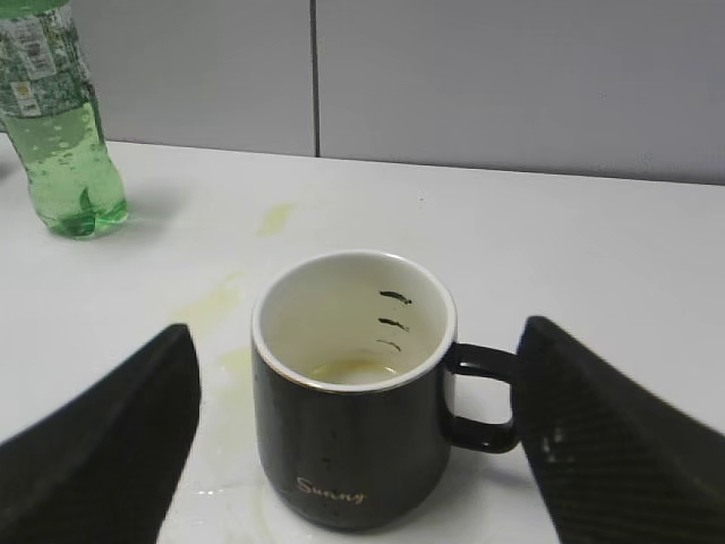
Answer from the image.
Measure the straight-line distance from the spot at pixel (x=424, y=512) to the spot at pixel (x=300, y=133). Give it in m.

Close to 0.338 m.

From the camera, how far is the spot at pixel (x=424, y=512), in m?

Maybe 0.241 m.

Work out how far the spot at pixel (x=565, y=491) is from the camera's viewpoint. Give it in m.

I'd estimate 0.099 m.

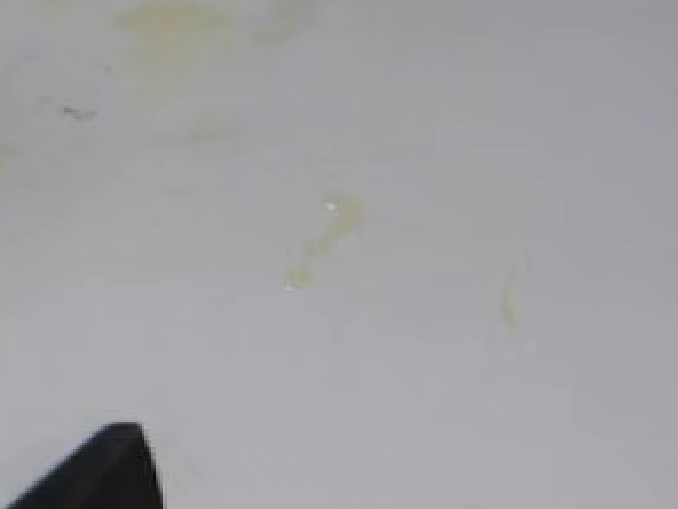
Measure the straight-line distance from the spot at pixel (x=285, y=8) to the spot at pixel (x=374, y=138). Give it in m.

Close to 0.087 m.

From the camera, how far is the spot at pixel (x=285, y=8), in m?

Maybe 0.488 m.

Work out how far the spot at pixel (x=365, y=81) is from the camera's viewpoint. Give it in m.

I'd estimate 0.456 m.

